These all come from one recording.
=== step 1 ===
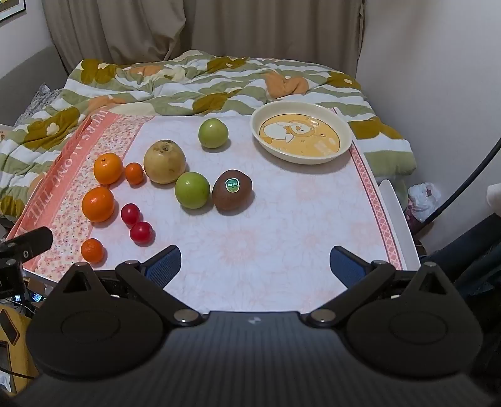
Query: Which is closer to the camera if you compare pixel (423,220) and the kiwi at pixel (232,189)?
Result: The kiwi at pixel (232,189), by the look of it.
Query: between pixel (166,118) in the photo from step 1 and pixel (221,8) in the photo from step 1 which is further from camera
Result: Pixel (221,8) in the photo from step 1.
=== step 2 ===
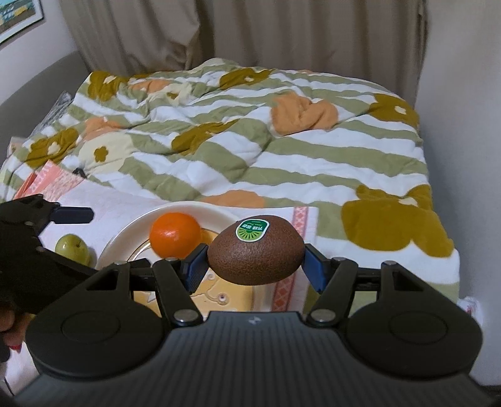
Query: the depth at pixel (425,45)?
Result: Around 65.6 cm.
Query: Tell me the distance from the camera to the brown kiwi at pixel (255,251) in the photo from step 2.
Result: Roughly 11.7 cm from the viewpoint.
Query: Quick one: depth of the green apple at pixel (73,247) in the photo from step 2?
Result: It's roughly 22.8 cm from the lens.
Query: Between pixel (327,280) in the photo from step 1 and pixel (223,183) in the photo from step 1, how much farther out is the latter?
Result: The gap is 5.1 cm.
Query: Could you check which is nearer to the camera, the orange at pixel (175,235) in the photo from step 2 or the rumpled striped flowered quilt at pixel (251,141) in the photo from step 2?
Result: That's the orange.
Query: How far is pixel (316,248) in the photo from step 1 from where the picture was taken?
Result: Pixel (316,248) in the photo from step 1 sits about 30.4 cm away.
